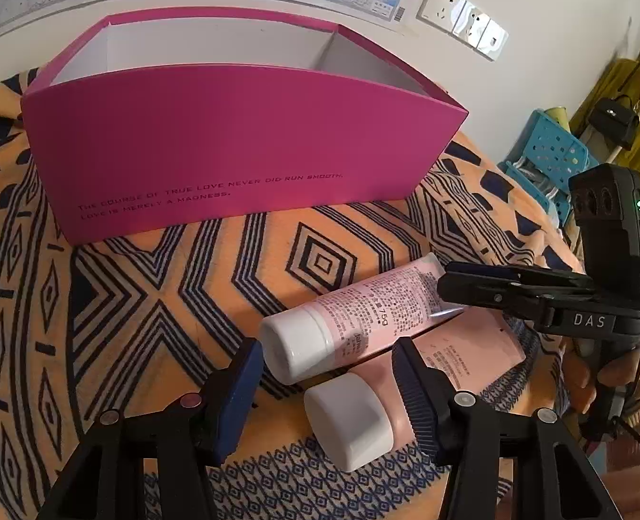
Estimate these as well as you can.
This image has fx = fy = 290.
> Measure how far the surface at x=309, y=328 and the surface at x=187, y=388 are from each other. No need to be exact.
7 centimeters.
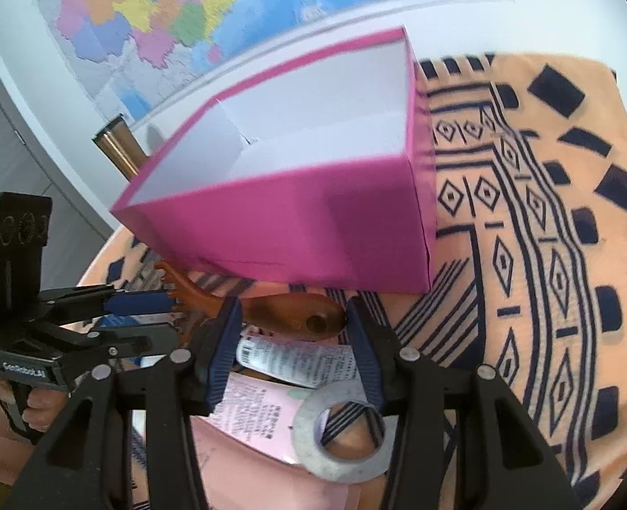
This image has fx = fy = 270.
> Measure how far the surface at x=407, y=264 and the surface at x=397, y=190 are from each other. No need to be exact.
5 centimeters.
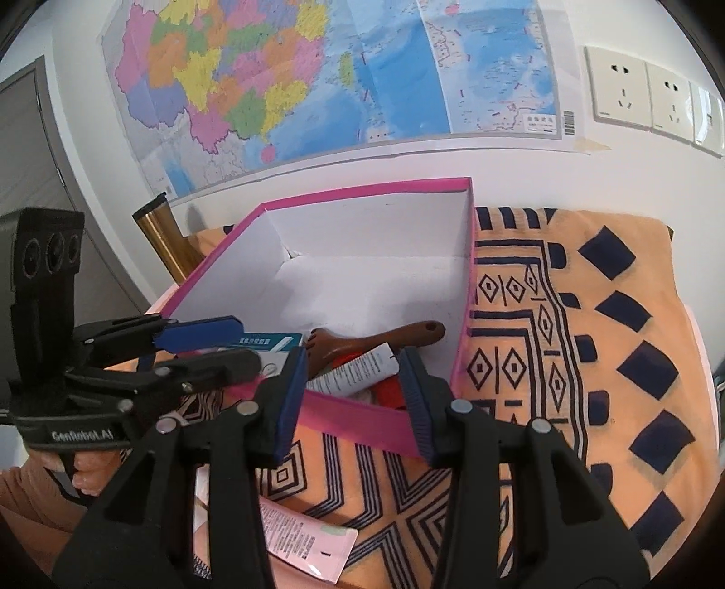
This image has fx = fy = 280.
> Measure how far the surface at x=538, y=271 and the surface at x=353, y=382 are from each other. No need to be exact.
24 centimeters.
